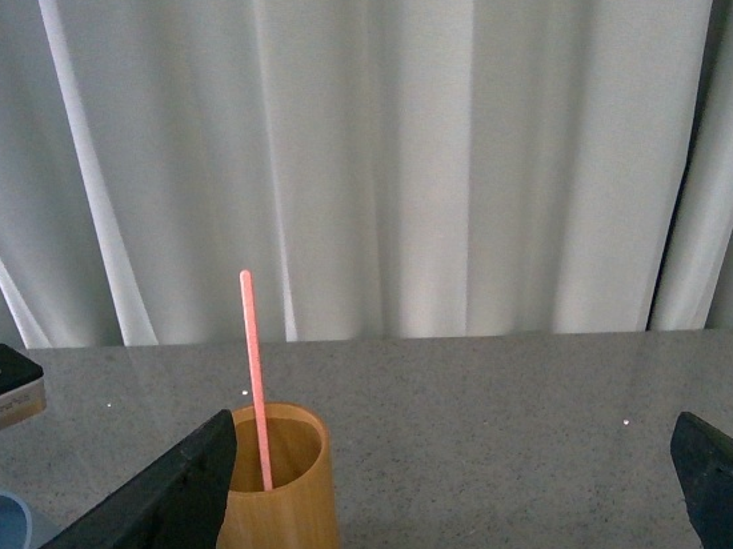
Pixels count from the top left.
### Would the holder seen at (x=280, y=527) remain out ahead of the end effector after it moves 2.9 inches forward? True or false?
True.

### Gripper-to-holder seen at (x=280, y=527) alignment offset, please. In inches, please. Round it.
left: 3, then down: 8

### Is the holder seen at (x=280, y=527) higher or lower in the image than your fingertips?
Lower.

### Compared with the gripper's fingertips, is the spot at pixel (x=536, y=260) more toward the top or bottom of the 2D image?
Top.

